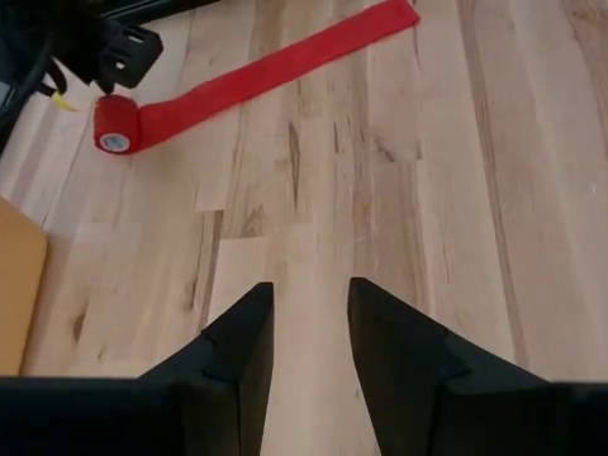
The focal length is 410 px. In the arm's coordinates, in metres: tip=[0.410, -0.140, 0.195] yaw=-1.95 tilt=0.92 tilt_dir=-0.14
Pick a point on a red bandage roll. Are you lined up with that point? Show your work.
Red bandage roll: at (115, 124)
Going straight down, the gripper lands at: (380, 405)
Gap right in the picture ≈ -0.243 m
Gap up in the picture ≈ 0.288 m
Picture right, in the arm's axes = (cos(yaw), sin(yaw)) = (cos(-1.95), sin(-1.95)) = (-0.370, -0.929)
Picture up, in the arm's axes = (-sin(yaw), cos(yaw)) = (0.929, -0.370)
Move = gap right * picture right + gap up * picture up = -0.243 * (-0.370, -0.929) + 0.288 * (0.929, -0.370) = (0.357, 0.119) m
Target = tip + move = (0.410, -0.140) + (0.357, 0.119) = (0.767, -0.021) m
Distance to move = sqrt(0.357^2 + 0.119^2) = 0.376 m
Lined up (within 0.02 m)? 0.376 >= 0.02, so no
